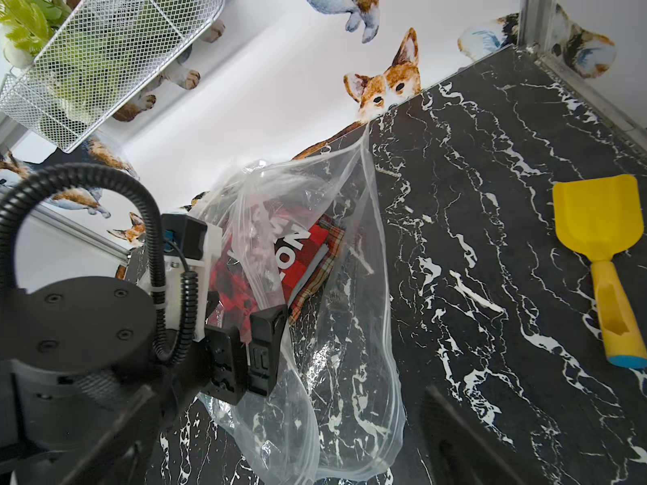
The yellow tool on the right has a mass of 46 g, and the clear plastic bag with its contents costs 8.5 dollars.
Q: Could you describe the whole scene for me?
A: A robot arm with a ribbed black cable reaches over a black surface with white marble-like veins, where a clear plastic bag holds red and plaid items. A yellow scoop-like tool with a blue tip lies on the right. Behind them is a white backdrop printed with animals, and a white mesh basket and some greenery are at the top left.
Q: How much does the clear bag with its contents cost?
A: 8.5 dollars
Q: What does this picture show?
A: A black robotic gripper is beside a clear plastic bag with red items in it, on a black marble-patterned surface with a yellow scoop-like tool to the right.
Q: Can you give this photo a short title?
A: Robot gripper at a clear plastic bag
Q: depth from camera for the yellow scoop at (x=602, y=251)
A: 13.3 inches
